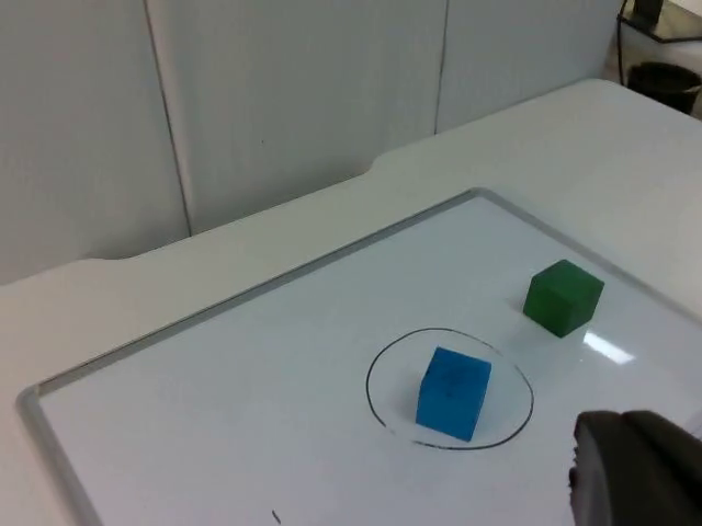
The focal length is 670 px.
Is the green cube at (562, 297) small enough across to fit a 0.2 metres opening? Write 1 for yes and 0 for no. 1
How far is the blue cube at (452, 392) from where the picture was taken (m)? 0.537 metres, roughly.
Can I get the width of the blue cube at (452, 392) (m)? Just about 0.051 metres.
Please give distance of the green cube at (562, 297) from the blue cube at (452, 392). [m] It's about 0.167 metres.
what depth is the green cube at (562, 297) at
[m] Close to 0.632 metres.
